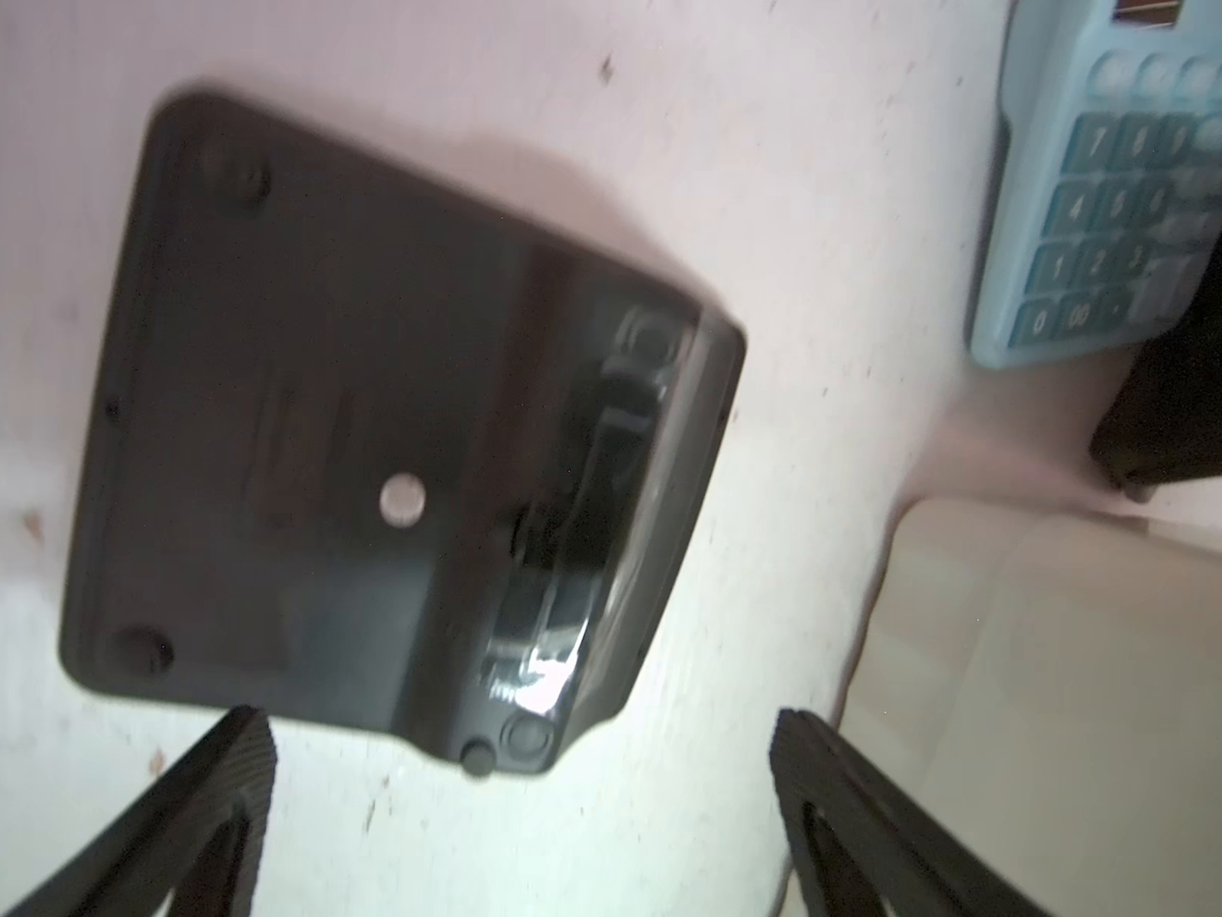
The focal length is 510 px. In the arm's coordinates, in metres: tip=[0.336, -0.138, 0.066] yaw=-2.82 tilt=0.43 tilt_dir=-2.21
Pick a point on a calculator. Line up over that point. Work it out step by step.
Calculator: at (1139, 90)
Spot straight below the gripper: (515, 672)
Offset right in the image ≈ 0.200 m
Offset up in the image ≈ 0.135 m
Image right, in the arm's axes = (cos(yaw), sin(yaw)) = (cos(-2.82), sin(-2.82)) = (-0.949, -0.316)
Image up, in the arm's axes = (-sin(yaw), cos(yaw)) = (0.316, -0.949)
Move = offset right * image right + offset up * image up = 0.200 * (-0.949, -0.316) + 0.135 * (0.316, -0.949) = (-0.147, -0.191) m
Goal = tip + move = (0.336, -0.138) + (-0.147, -0.191) = (0.189, -0.329) m
Distance to move = sqrt((-0.147)^2 + (-0.191)^2) = 0.241 m
Lined up before moving (within 0.02 m)? 0.241 >= 0.02, so no
